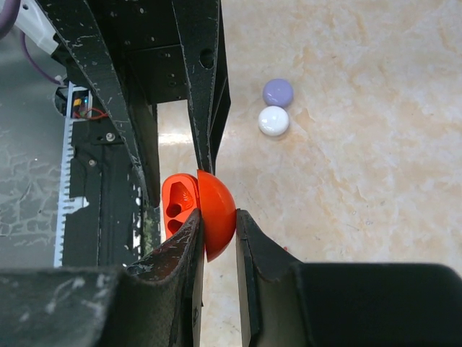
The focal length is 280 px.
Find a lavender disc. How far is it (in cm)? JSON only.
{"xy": [278, 92], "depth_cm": 45.6}
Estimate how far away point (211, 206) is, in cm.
13.9
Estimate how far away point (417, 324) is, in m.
0.030
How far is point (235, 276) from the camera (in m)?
0.403
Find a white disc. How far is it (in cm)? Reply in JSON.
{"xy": [273, 121], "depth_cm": 44.1}
